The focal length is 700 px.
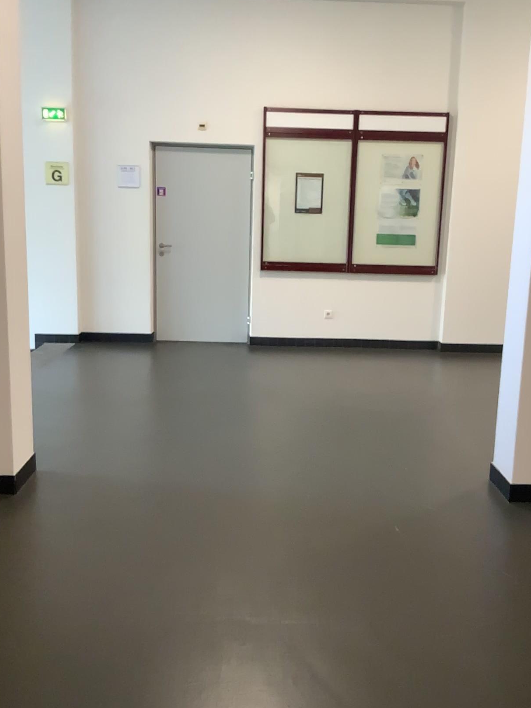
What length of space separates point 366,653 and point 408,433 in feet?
7.67

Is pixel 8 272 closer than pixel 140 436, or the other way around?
pixel 8 272

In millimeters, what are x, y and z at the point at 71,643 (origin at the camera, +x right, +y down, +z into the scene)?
(-640, 953, 2373)

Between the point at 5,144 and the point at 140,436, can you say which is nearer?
the point at 5,144

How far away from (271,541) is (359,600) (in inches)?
22.0

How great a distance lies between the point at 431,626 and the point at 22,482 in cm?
215

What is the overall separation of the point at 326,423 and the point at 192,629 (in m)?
2.39

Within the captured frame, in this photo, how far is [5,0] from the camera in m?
3.22

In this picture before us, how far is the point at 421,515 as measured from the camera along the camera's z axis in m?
3.40

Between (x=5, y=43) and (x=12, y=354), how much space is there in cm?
147

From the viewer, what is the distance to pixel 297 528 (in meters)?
3.23

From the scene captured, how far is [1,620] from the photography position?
8.17ft

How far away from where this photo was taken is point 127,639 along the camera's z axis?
7.86 feet

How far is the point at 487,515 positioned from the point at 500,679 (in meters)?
1.24

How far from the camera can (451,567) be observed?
115 inches

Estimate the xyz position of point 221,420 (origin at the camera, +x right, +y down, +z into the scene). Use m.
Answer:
(-0.29, 0.44, 4.71)

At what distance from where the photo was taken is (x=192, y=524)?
3235 mm

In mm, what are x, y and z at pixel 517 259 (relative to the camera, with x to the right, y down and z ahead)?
(1236, -464, 3414)

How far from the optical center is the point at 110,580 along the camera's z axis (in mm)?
2755

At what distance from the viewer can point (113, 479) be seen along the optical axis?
3.73m
